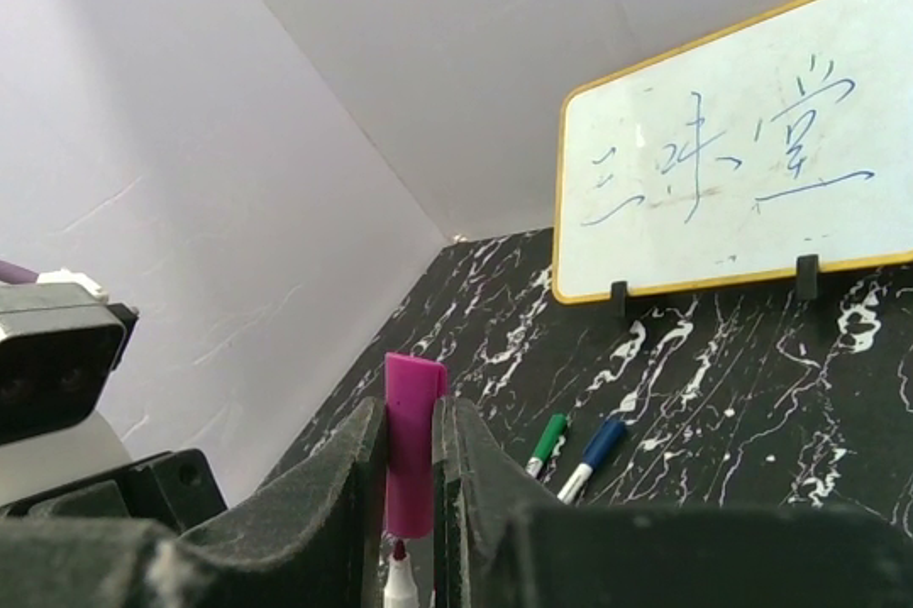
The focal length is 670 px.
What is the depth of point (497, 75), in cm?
70.4
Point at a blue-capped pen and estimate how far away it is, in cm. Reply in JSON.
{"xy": [610, 431], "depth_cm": 47.4}
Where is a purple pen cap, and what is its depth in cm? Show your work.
Position in the image: (415, 380)
Endpoints: (415, 358), (415, 537)
Size in pixels = 537 - 358 = 179 px
Actual size ≈ 4.1 cm
Distance from the camera = focal length × actual size / size in pixels = 670 × 4.1 / 179 = 15.3 cm
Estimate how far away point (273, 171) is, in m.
0.80
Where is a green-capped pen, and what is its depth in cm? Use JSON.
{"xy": [558, 422], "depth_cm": 51.6}
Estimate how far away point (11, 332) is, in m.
0.17
